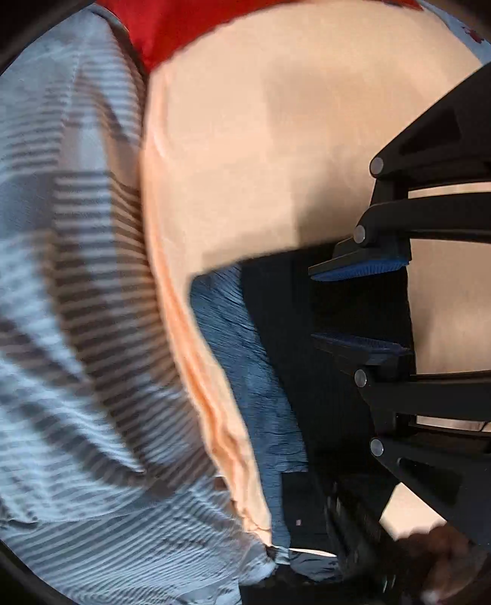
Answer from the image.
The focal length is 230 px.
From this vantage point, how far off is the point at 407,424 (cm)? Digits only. 6.0
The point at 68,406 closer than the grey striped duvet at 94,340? yes
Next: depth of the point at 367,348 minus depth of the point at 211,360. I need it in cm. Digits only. -18.8
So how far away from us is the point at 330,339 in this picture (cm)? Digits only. 9.9
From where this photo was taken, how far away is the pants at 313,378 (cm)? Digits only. 17.7
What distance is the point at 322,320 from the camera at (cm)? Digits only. 15.9
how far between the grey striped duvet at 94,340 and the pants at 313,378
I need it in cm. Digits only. 19.1
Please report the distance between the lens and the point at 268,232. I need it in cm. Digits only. 18.2
